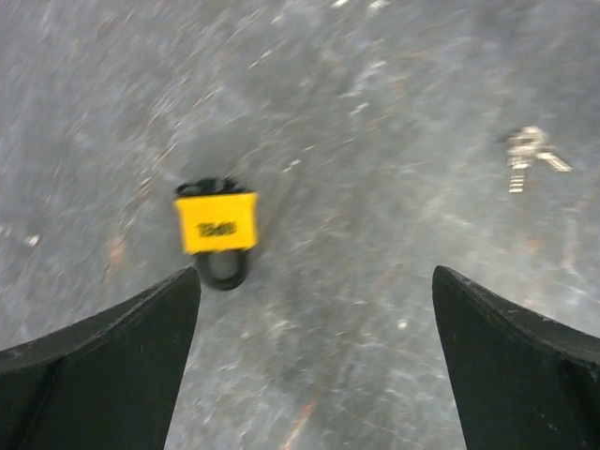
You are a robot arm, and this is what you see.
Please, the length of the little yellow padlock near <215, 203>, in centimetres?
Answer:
Around 7.1cm, longest side.
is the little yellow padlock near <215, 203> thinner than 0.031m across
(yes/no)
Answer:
no
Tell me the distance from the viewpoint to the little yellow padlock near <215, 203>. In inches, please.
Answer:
Estimated at 9.7in.
